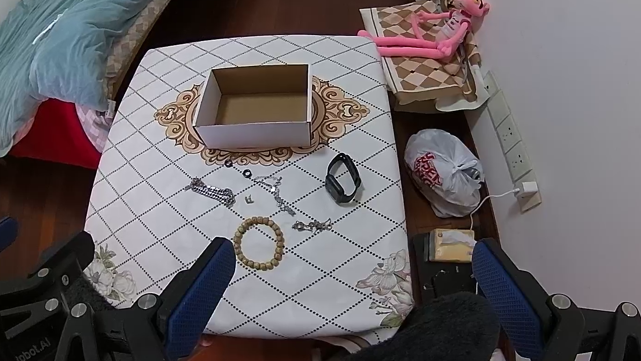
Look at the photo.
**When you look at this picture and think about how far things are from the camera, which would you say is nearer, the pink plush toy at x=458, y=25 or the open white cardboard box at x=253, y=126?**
the open white cardboard box

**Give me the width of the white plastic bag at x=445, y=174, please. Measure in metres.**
0.196 m

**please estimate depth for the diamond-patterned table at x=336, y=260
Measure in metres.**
0.375 m

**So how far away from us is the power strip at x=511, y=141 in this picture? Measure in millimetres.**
716 mm

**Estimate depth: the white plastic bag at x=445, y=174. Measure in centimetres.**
74.8 cm

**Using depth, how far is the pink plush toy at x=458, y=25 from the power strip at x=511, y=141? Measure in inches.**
15.8 in

